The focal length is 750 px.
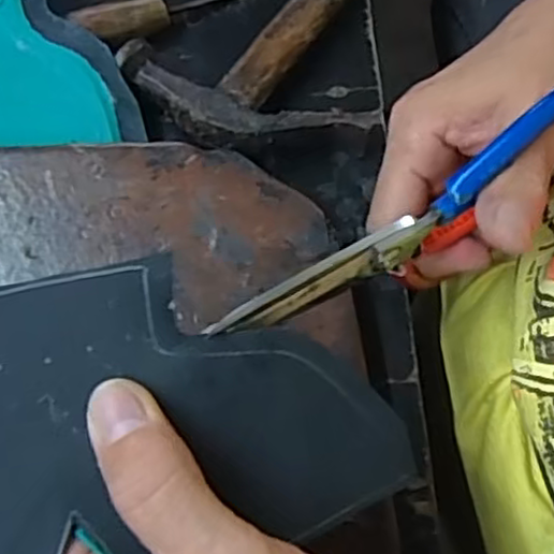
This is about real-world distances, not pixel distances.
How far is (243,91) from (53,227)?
0.099m

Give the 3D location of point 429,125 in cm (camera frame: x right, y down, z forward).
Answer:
(5.6, -5.6, 27.3)

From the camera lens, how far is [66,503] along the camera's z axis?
0.636 ft

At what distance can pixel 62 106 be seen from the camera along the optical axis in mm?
328

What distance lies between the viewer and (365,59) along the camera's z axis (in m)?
0.361

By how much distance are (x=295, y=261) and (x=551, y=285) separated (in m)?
0.096

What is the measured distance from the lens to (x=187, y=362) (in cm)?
20.5

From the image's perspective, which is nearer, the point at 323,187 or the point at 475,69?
the point at 475,69

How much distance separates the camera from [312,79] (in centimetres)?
35.5

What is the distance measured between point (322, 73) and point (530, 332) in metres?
0.166

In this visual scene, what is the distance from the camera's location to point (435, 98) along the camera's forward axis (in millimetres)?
272

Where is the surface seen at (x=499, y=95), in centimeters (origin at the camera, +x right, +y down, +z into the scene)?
(7.9, -6.5, 26.2)

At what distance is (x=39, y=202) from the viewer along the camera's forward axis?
0.999 feet

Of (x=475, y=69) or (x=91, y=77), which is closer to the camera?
(x=475, y=69)

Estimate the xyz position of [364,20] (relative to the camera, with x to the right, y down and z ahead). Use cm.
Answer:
(4.4, -12.9, 37.1)

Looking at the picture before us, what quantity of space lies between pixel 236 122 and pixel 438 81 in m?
0.087

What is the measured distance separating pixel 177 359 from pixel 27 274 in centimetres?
11.2

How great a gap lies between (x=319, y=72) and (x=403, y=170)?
10.1 centimetres

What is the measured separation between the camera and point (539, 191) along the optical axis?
0.784ft

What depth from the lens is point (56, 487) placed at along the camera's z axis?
0.195 meters
